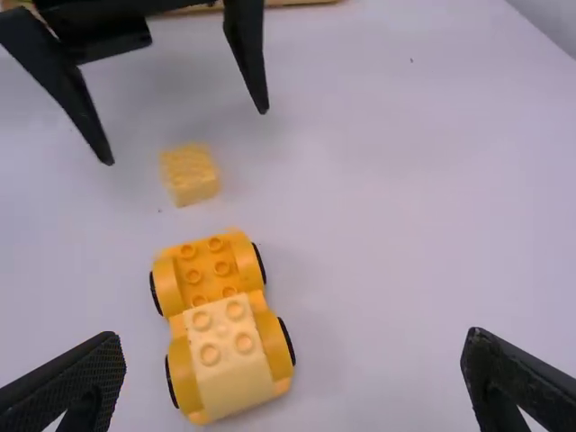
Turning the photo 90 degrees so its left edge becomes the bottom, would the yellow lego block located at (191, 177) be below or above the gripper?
below
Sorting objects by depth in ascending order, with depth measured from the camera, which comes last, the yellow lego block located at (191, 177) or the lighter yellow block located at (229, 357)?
the yellow lego block
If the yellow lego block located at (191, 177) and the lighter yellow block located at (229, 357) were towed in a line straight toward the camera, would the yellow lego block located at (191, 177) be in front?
no
